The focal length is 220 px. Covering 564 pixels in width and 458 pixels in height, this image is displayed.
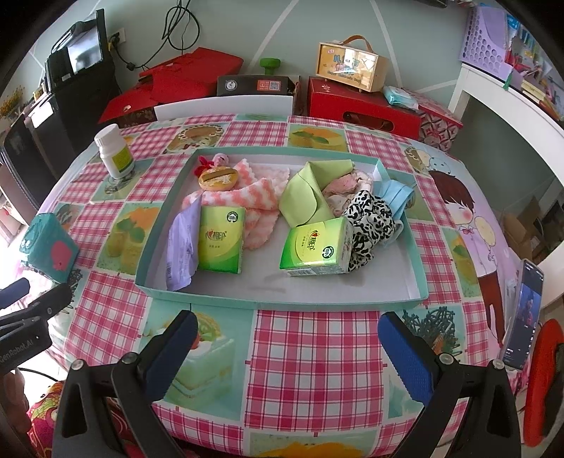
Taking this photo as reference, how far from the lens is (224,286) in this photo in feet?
0.68

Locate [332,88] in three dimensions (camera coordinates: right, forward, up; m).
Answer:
(0.136, 0.492, 0.462)

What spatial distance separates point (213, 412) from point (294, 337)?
0.339 feet

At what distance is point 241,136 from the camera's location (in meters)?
0.37

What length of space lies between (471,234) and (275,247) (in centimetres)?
31.7

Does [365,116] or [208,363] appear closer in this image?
[208,363]

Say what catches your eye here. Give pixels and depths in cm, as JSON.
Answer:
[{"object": "tissue pack", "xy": [314, 247], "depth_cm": 18.5}]

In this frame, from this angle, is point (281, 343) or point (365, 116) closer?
point (281, 343)

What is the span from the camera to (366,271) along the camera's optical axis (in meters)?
0.22

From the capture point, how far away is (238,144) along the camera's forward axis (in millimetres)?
353

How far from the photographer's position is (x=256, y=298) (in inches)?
8.02

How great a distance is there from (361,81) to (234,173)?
0.53 meters

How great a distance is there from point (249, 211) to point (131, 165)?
29.9cm

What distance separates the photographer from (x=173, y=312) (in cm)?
19.2

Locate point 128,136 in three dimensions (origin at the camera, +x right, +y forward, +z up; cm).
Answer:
(-40.8, 39.7, 29.2)

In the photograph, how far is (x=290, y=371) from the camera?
16.7 cm

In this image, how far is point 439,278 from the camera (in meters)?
0.22

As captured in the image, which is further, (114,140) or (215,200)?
(114,140)
